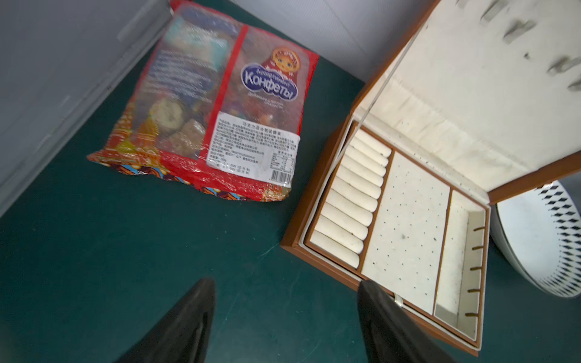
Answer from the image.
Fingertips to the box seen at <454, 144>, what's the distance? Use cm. 27.6 cm
